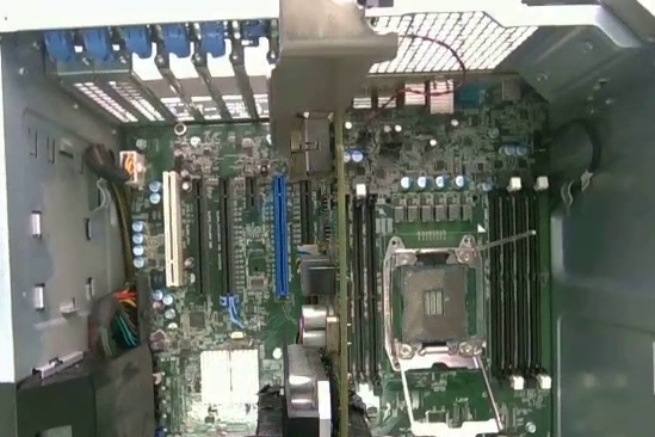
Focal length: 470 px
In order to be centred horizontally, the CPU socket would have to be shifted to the left.
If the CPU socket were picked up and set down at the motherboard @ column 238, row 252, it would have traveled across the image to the left.
